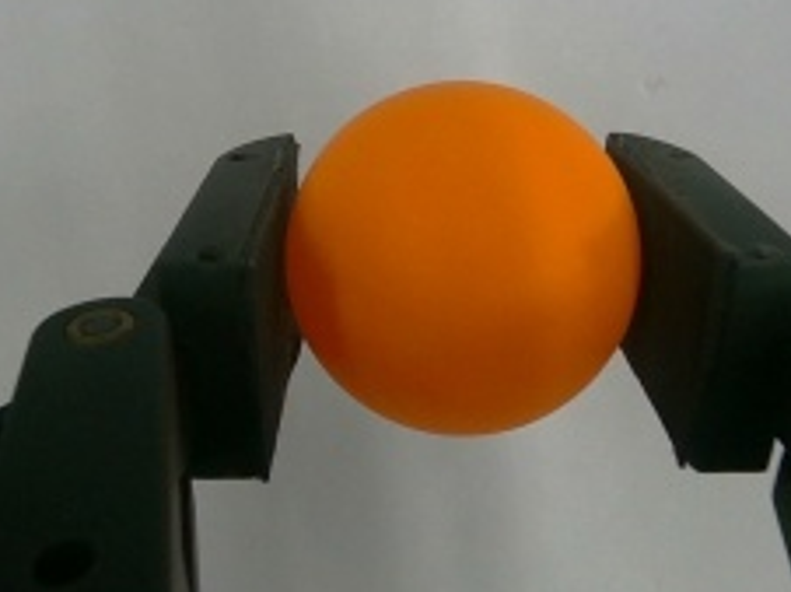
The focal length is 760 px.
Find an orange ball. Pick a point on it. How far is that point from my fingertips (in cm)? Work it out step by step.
Where the fingertips would meet: pixel (458, 257), depth ≈ 11.2 cm
Orange ball: pixel (463, 243), depth ≈ 8.4 cm
Forward = object depth - fingertip depth = 8.4 - 11.2 = -2.8 cm
Right of the fingertips ≈ -0.2 cm
Down from the fingertips ≈ -0.3 cm
Distance = sqrt(forward^2 + right^2 + down^2) = sqrt((-2.8)^2 + (-0.2)^2 + (-0.3)^2) = 2.8 cm
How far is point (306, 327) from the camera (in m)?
0.093
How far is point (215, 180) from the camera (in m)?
0.097
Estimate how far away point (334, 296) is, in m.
0.089
